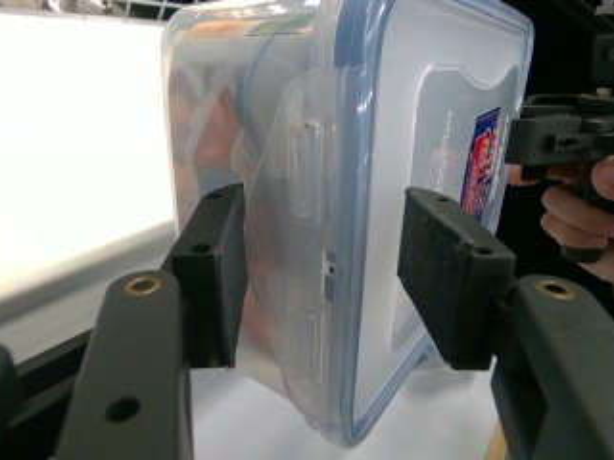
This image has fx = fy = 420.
How far away does point (47, 213) sit from the point where this was shot? Answer: 354 millimetres
With point (401, 261) as zero, what's the depth of point (118, 142)? Answer: 332 millimetres
Work out how far point (102, 158) is from the camera's viewpoint. Answer: 431 millimetres
Please report the distance between the lens and point (198, 418). Answer: 317 millimetres
Estimate depth: point (321, 192). Answer: 114 millimetres
Based on this photo, what's the distance between point (321, 192) and point (198, 418)? Answer: 270 millimetres
